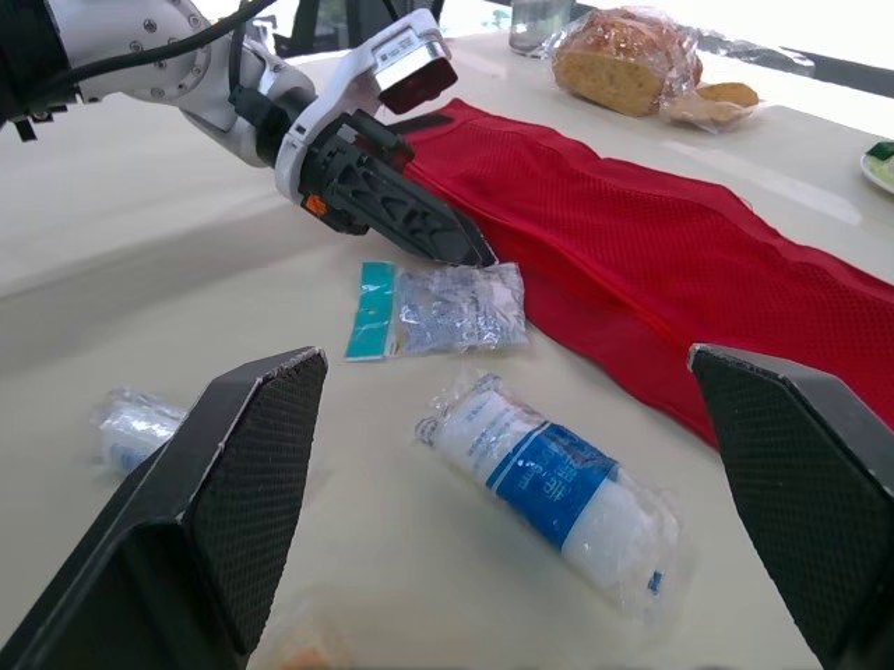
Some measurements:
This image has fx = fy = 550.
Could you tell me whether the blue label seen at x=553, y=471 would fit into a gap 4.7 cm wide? yes
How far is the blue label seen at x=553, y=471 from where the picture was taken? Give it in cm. 19.0
